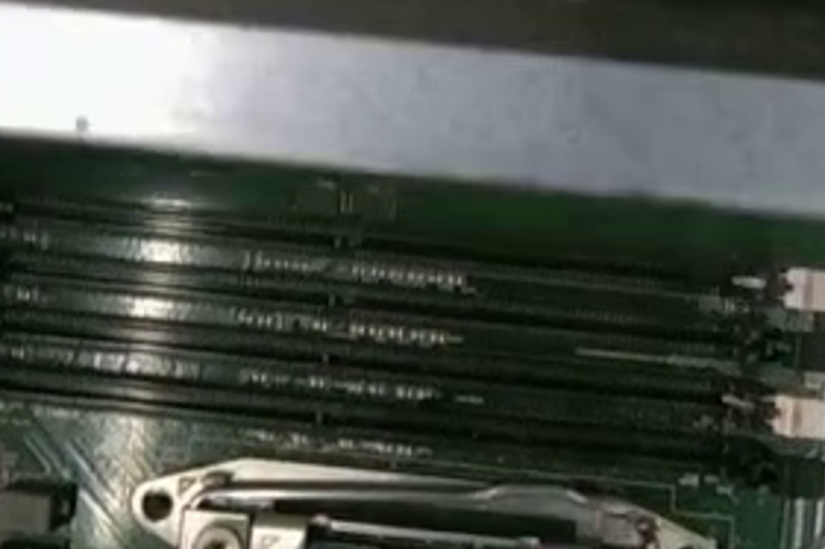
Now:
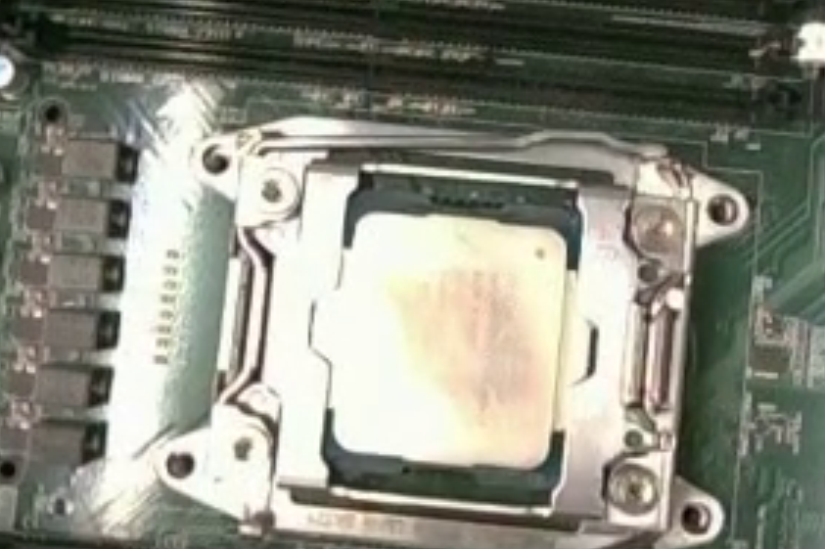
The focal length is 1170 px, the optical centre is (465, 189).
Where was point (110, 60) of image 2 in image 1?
[43, 395]
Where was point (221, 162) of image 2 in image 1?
[162, 507]
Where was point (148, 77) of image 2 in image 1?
[84, 413]
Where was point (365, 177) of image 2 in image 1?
[314, 530]
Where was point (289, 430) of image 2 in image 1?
out of view
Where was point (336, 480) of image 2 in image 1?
out of view
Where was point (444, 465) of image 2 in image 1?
out of view
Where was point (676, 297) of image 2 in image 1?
out of view
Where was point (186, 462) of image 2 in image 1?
out of view
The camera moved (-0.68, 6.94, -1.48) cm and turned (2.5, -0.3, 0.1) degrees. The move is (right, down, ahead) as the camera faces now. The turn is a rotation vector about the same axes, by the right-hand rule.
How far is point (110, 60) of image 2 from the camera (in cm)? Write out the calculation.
Same point in image 1: (43, 395)
Lens distortion: small
Corrected for the turn = (43, 395) rotated by (-2.5, 0.3, -0.1) degrees = (47, 448)
Shift in y = 448 - 60 = 388 px
Pixels from centre = 448 - 189 = 259 px
Depth = (focal length · move down - pixels from centre · move ahead) / shift = (1170 · 6.94 - 259 · (-1.48)) / 388 = (8119.8 - (-383.32)) / 388 = 8503.12 / 388 = 21.9 cm
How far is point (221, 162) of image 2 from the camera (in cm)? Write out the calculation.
Same point in image 1: (162, 507)
Lens distortion: small
Corrected for the turn = (162, 507) rotated by (-2.5, 0.3, -0.1) degrees = (165, 563)
Shift in y = 563 - 162 = 401 px
Pixels from centre = 563 - 189 = 374 px
Depth = (focal length · move down - pixels from centre · move ahead) / shift = (1170 · 6.94 - 374 · (-1.48)) / 401 = (8119.8 - (-553.52)) / 401 = 8673.32 / 401 = 21.6 cm
